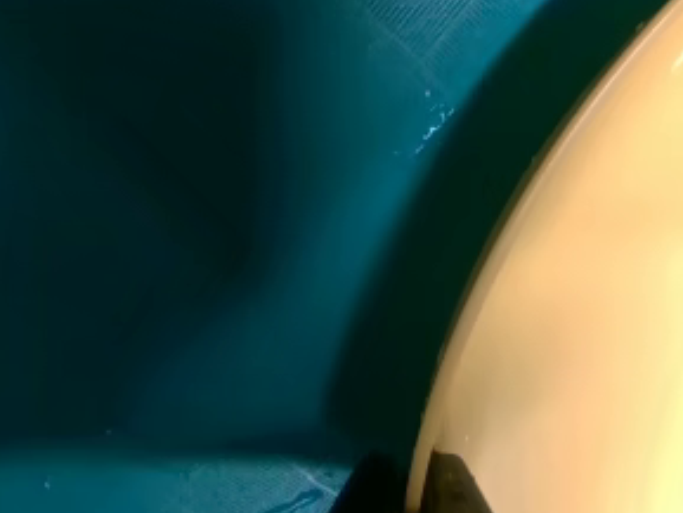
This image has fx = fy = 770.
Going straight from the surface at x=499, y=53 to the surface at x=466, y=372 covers 3.9 cm.
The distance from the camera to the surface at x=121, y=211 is 8.9 cm.
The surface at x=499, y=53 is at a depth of 8.6 cm.
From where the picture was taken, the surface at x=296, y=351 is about 9.7 cm away.
